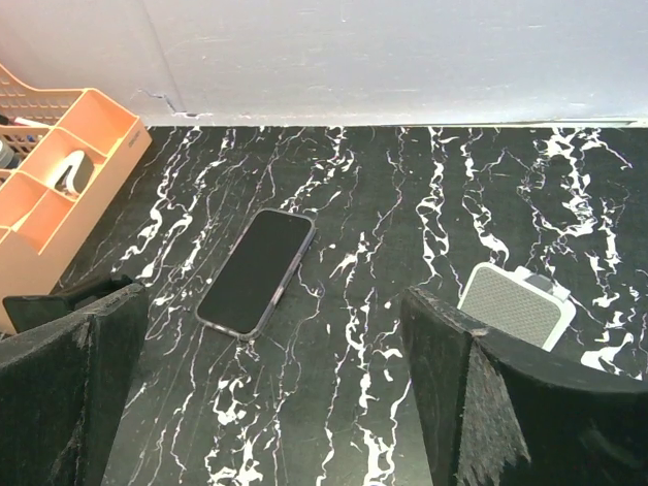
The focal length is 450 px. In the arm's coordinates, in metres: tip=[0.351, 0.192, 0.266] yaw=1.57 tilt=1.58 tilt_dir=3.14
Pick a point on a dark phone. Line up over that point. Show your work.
Dark phone: pixel (255, 270)
Spot straight below the gripper: (360, 475)
Error right in the picture ≈ -0.086 m
Error up in the picture ≈ 0.195 m
Picture right, in the arm's axes = (cos(yaw), sin(yaw)) = (cos(1.57), sin(1.57)) = (0.001, 1.000)
Picture up, in the arm's axes = (-sin(yaw), cos(yaw)) = (-1.000, 0.001)
Move = error right × picture right + error up × picture up = -0.086 × (0.001, 1.000) + 0.195 × (-1.000, 0.001) = (-0.195, -0.086) m
Goal = tip + move = (0.351, 0.192) + (-0.195, -0.086) = (0.156, 0.106) m
Distance to move = √((-0.195)² + (-0.086)²) = 0.213 m
Lined up before the move (within 0.02 m)? 0.213 ≥ 0.02, so no
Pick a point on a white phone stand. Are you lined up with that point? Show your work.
White phone stand: pixel (517, 305)
Spot straight below the gripper: (360, 475)
Error right in the picture ≈ 0.126 m
Error up in the picture ≈ 0.080 m
Picture right, in the arm's axes = (cos(yaw), sin(yaw)) = (cos(1.57), sin(1.57)) = (0.001, 1.000)
Picture up, in the arm's axes = (-sin(yaw), cos(yaw)) = (-1.000, 0.001)
Move = error right × picture right + error up × picture up = 0.126 × (0.001, 1.000) + 0.080 × (-1.000, 0.001) = (-0.080, 0.126) m
Goal = tip + move = (0.351, 0.192) + (-0.080, 0.126) = (0.271, 0.318) m
Distance to move = √((-0.080)² + 0.126²) = 0.149 m
Lined up (within 0.02 m)? 0.149 ≥ 0.02, so no
